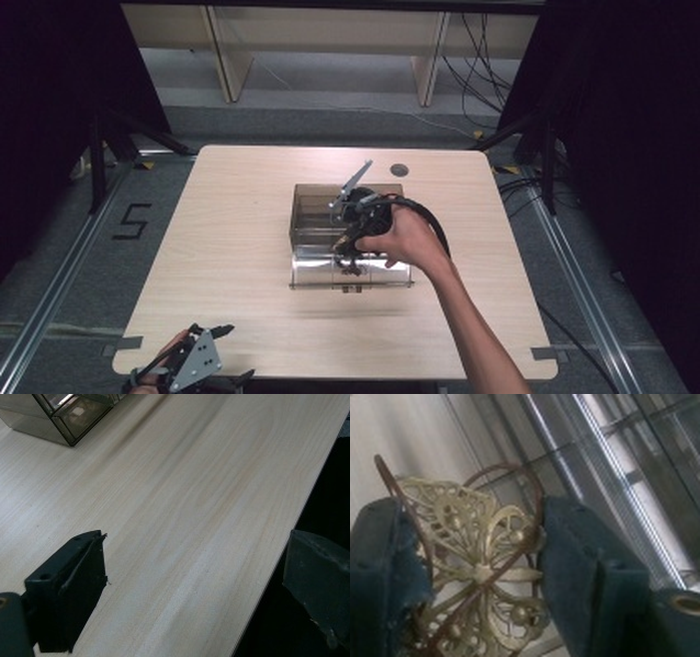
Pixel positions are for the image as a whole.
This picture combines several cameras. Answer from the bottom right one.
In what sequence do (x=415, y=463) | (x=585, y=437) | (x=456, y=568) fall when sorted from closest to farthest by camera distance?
1. (x=456, y=568)
2. (x=585, y=437)
3. (x=415, y=463)

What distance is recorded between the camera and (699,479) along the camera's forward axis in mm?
295

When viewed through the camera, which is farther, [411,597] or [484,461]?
[484,461]

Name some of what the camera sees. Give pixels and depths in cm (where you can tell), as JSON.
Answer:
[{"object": "gold filigree butterfly hair clip", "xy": [474, 566]}, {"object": "drawer", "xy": [357, 431], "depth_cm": 25.8}]

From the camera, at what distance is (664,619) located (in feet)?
0.233

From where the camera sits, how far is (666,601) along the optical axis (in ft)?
0.249

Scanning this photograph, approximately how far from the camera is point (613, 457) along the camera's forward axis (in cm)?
17.4

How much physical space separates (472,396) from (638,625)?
0.226 metres

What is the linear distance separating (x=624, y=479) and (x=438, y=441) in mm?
136

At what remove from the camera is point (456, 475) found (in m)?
0.267

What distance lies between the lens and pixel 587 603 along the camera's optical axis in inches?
3.14

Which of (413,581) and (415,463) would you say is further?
(415,463)

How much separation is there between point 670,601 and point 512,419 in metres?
0.219

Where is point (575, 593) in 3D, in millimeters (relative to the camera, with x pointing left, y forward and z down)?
(-8, 83, 12)

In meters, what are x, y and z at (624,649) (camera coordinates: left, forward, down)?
(-0.016, 0.080, 0.021)

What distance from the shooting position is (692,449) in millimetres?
296

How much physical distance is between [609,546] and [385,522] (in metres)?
0.043

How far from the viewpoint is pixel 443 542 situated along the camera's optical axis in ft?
0.308
